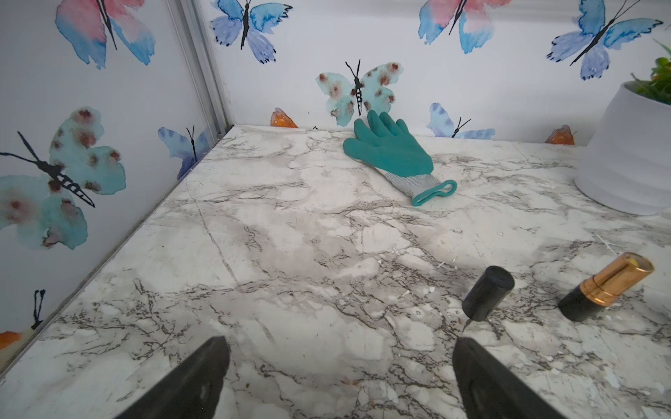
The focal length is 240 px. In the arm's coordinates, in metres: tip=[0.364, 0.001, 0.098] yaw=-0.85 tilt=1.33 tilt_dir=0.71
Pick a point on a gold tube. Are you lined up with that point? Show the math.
Gold tube: at (616, 277)
Where the gripper would land if lowered vertically: (335, 405)
Error right in the image: about 0.195 m
Error up in the image: about 0.057 m
Image right, in the arm's axes = (cos(yaw), sin(yaw)) = (cos(-0.85), sin(-0.85)) = (0.660, -0.751)
Image up, in the arm's axes = (-sin(yaw), cos(yaw)) = (0.751, 0.660)
Move = error right * image right + error up * image up = 0.195 * (0.660, -0.751) + 0.057 * (0.751, 0.660) = (0.172, -0.109) m
New position = tip + move = (0.364, 0.001) + (0.172, -0.109) = (0.536, -0.108) m
Distance to move = sqrt(0.172^2 + (-0.109)^2) = 0.204 m
Lined up (within 0.02 m)? 0.204 >= 0.02, so no
